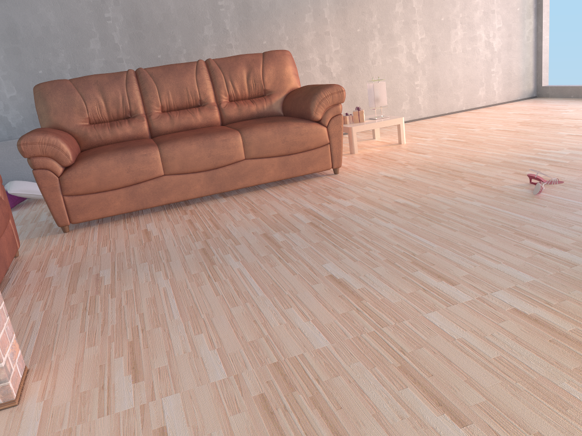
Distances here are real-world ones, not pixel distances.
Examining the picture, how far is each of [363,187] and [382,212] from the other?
1.96 ft

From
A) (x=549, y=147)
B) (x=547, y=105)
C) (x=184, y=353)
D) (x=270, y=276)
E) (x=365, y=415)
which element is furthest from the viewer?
(x=547, y=105)

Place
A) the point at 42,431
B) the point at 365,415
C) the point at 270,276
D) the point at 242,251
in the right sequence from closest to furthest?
the point at 365,415 < the point at 42,431 < the point at 270,276 < the point at 242,251

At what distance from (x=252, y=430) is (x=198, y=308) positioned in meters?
0.76

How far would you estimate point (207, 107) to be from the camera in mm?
3969

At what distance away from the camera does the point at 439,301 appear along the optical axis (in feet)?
5.65

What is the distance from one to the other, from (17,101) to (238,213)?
8.87 ft

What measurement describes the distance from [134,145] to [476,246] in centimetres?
231

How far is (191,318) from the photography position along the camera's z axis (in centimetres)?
186

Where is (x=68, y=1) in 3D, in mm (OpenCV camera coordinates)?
(-1958, -1903, 4434)

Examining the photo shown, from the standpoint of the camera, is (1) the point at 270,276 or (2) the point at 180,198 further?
(2) the point at 180,198

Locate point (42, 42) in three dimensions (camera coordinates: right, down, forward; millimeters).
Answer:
(-2191, -1545, 4441)

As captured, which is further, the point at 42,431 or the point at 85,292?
the point at 85,292

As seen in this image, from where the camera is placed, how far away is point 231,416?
1.30 m

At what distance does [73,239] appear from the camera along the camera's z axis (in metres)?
3.08

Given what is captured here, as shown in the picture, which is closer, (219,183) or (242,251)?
(242,251)

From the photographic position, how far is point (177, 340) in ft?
5.64

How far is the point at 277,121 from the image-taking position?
364 centimetres

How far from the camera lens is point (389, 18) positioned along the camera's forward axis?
5.45 m

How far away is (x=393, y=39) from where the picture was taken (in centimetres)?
552

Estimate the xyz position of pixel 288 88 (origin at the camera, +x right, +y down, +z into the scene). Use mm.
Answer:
(-21, -1079, 4187)

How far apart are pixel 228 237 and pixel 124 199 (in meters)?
0.98

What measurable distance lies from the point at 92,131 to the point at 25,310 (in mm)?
1903
